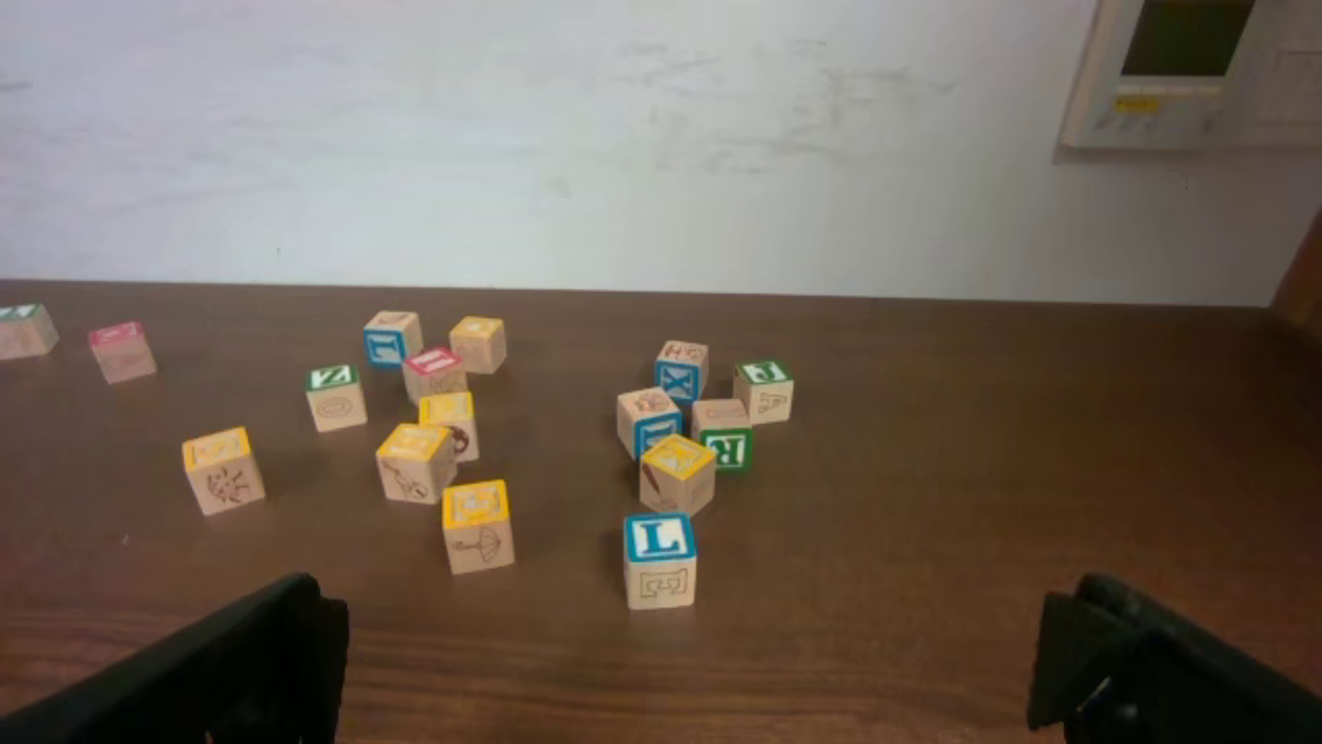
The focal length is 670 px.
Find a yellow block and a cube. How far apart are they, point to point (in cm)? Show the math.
Yellow block: pixel (476, 505), depth ≈ 32.5 cm
Cube: pixel (217, 453), depth ≈ 35.9 cm
Gap across the image ≈ 15.0 cm
Depth gap = 35.9 - 32.5 = 3.4 cm
Total distance = √(gap across the image² + depth gap²) = √(15.0² + 3.4²) = 15.4 cm
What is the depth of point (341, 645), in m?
0.094
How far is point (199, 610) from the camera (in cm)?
30.5
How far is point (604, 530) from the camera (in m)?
0.356
